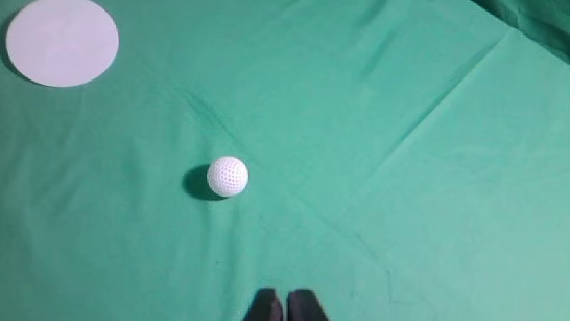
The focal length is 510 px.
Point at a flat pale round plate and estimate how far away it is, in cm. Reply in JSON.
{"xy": [62, 40], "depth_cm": 60.9}
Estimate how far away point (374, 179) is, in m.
0.542
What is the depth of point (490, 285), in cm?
49.3
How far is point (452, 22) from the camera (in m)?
0.655
